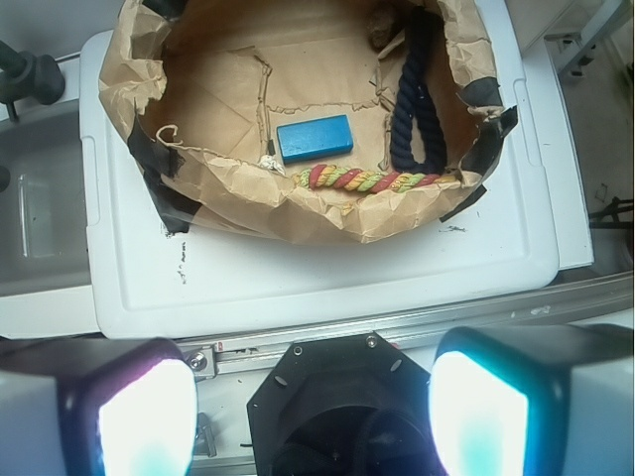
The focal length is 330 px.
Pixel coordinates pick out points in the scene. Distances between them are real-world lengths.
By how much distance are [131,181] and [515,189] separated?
1.117 ft

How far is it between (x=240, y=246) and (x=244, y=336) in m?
0.077

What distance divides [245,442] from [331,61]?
344mm

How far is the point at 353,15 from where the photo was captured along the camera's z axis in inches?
11.32

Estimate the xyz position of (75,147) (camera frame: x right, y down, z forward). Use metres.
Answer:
(-0.213, -0.090, 0.295)

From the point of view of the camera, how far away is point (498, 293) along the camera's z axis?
0.895 ft

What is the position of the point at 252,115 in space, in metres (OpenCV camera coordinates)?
(-0.044, -0.114, 0.291)

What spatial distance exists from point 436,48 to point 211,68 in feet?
0.652

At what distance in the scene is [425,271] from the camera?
275mm

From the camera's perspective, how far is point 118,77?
7.46 inches

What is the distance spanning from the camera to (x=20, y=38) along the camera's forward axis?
0.273 metres

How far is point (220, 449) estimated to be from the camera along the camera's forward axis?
27.2 cm

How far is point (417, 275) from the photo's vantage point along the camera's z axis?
27.6 cm

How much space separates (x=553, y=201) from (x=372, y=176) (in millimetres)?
167

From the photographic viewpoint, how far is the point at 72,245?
29.0cm

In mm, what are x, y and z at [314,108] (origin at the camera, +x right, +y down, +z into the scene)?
(11, -121, 293)

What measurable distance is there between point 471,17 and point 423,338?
23.4 cm

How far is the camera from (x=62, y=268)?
0.289 m
